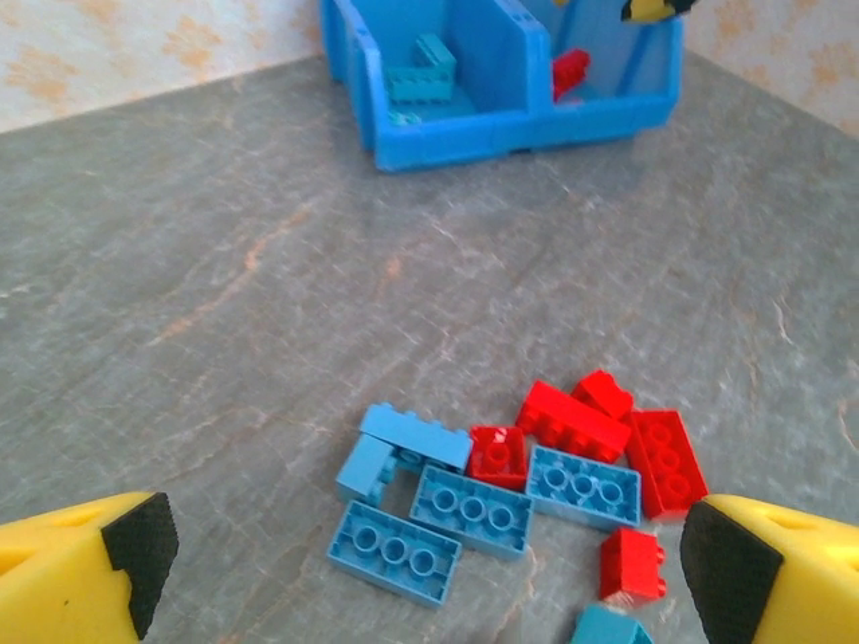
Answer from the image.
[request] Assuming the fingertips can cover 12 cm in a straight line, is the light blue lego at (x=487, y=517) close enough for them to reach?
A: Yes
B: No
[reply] B
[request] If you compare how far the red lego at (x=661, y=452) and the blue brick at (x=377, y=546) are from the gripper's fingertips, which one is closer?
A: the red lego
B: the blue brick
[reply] B
